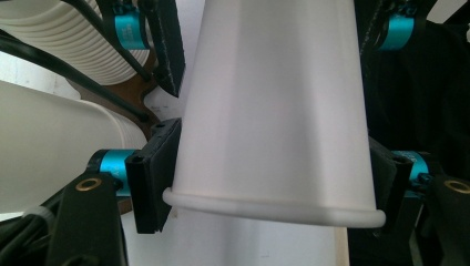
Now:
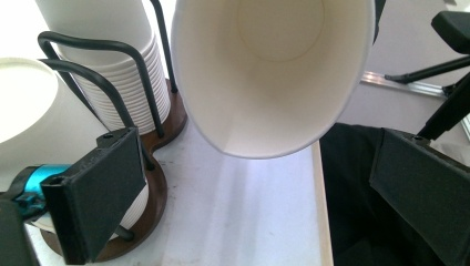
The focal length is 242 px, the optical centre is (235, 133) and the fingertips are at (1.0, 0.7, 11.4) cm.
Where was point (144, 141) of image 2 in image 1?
[128, 89]
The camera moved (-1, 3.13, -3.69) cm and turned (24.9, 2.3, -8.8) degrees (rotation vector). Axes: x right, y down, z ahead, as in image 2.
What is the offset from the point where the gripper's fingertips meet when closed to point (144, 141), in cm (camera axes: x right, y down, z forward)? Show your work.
In image 1: (128, 89)
Lens distortion: small
Without the rotation = (128, 89) rotated by (-24.9, -2.3, 8.8) degrees = (116, 178)
Disparity in y = 178 - 141 = 37 px
Pixels from centre = 178 - 133 = 45 px
Depth = (focal length * move down - pixels from centre * move ahead) / disparity = (242 * 3.13 - 45 * (-3.69)) / 37 = (757.46 - (-166.05)) / 37 = 923.51 / 37 = 25.0 cm
Right of the camera = (x - centre x) * depth / focal length = (144 - 235) * 25.0 / 242 = -9.4 cm
Down from the camera = (y - centre y) * depth / focal length = (141 - 133) * 25.0 / 242 = 0.8 cm
Offset = (right, down, depth) - fingertips = (-9.4, 0.8, 25.0) - (1.0, 0.7, 11.4) = (-10.4, 0.1, 13.6) cm
Would the fingertips close on that exact spot? no
